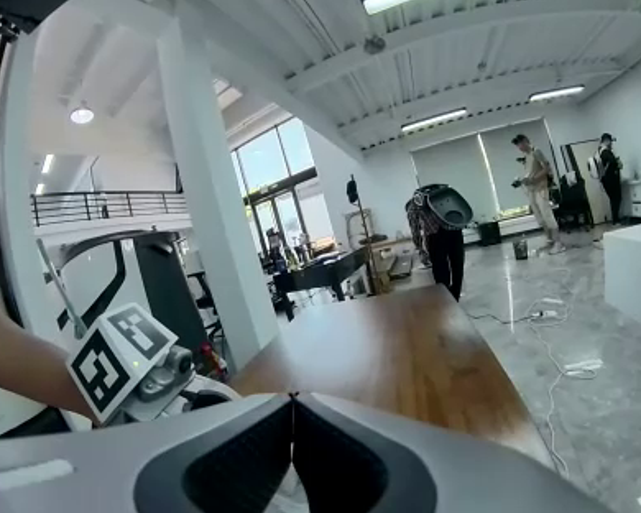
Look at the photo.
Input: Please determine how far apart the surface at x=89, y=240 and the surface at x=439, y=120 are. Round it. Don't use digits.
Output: five hundred seven centimetres
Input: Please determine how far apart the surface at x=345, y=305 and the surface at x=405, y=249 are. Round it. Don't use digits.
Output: five hundred twenty-seven centimetres
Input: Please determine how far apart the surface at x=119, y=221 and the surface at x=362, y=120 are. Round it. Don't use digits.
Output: six hundred centimetres
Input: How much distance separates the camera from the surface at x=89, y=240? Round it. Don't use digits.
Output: ninety-four centimetres
